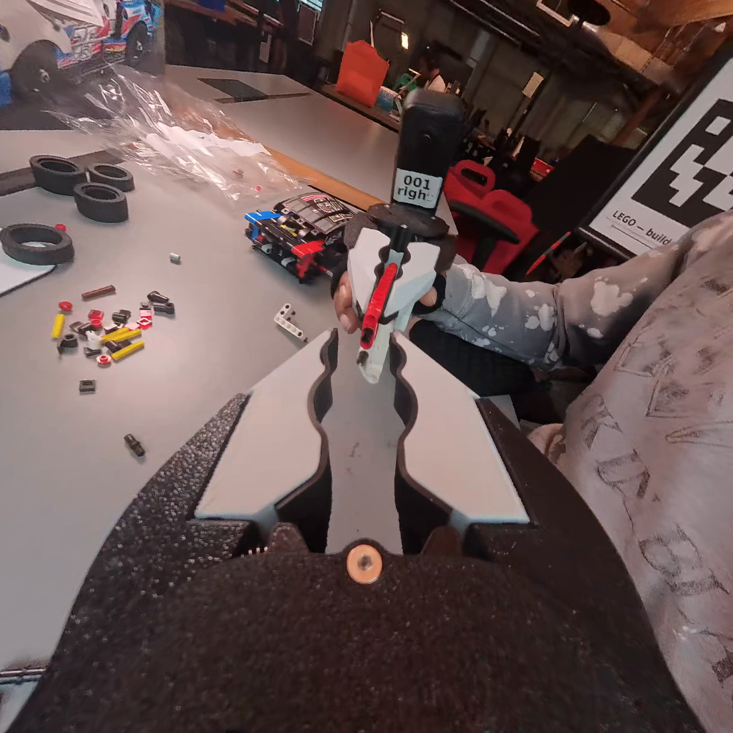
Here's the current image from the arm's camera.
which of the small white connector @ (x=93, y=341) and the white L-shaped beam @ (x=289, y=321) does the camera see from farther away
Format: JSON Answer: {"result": "white L-shaped beam"}
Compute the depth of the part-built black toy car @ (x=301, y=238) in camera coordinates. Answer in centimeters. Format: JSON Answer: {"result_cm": 36.4}
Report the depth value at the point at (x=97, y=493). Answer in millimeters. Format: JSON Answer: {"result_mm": 173}
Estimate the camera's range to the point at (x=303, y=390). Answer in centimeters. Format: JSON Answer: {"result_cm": 9.7}
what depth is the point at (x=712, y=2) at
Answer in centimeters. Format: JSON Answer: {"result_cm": 339.4}
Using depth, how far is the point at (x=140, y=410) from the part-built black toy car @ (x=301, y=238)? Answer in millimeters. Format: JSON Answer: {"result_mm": 250}
